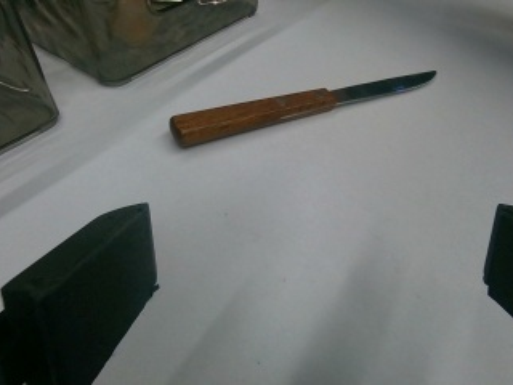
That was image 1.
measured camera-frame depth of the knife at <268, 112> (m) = 0.194
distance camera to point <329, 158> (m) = 0.190
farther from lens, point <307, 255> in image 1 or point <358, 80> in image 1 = point <358, 80> in image 1
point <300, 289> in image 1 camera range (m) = 0.140
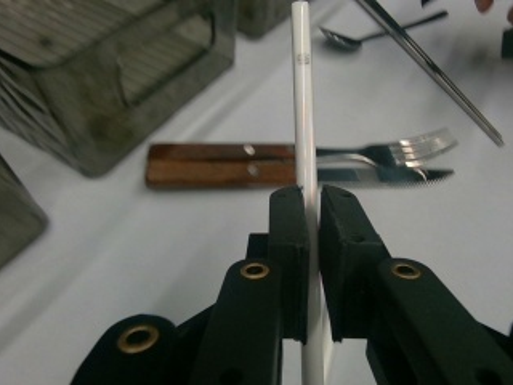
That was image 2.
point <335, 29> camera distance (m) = 0.335
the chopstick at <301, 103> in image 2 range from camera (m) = 0.123
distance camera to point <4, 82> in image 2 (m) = 0.175
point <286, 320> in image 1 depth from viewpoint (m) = 0.132
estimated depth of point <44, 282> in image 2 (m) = 0.176
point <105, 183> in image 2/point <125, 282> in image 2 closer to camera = point <125, 282> in image 2
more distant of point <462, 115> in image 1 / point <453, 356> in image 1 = point <462, 115> in image 1
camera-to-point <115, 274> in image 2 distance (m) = 0.181
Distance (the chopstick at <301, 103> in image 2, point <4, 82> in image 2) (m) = 0.149
